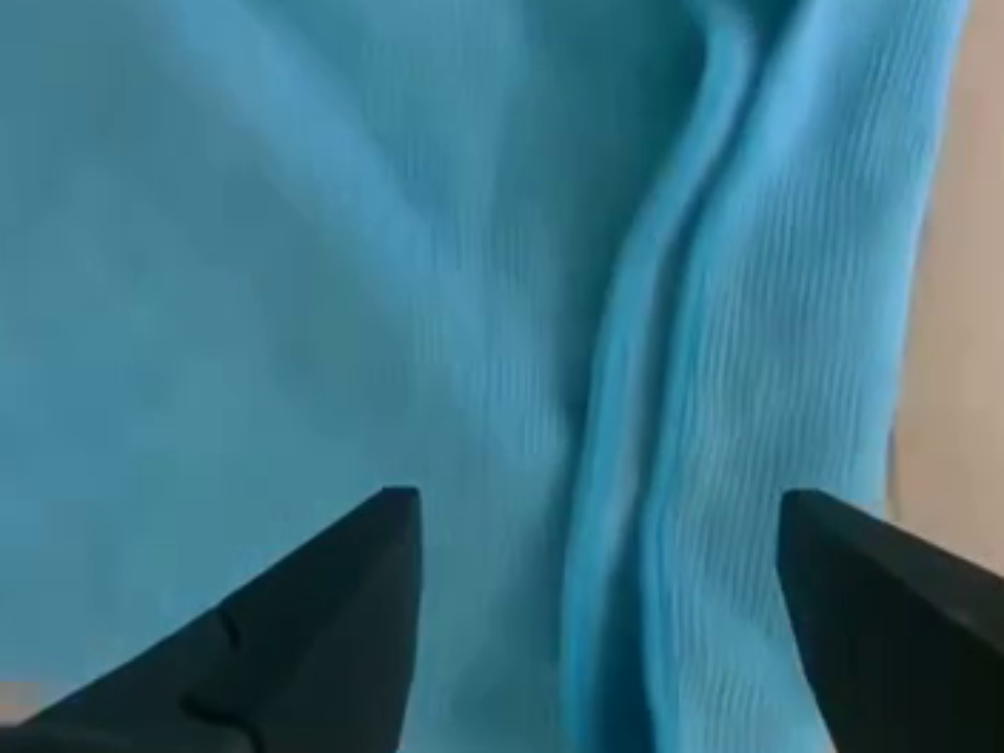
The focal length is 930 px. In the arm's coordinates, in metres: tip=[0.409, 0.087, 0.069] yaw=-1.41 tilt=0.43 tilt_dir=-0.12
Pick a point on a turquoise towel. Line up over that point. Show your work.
Turquoise towel: at (221, 192)
Going straight down, the gripper lands at: (546, 491)
Error right in the picture ≈ -0.064 m
Error up in the picture ≈ 0.059 m
Picture right, in the arm's axes = (cos(yaw), sin(yaw)) = (cos(-1.41), sin(-1.41)) = (0.160, -0.987)
Picture up, in the arm's axes = (-sin(yaw), cos(yaw)) = (0.987, 0.160)
Move = error right × picture right + error up × picture up = -0.064 × (0.160, -0.987) + 0.059 × (0.987, 0.160) = (0.048, 0.073) m
New position = tip + move = (0.409, 0.087) + (0.048, 0.073) = (0.457, 0.160) m
Distance to move = √(0.048² + 0.073²) = 0.087 m
Already lined up (within 0.02 m)? 0.087 ≥ 0.02, so no
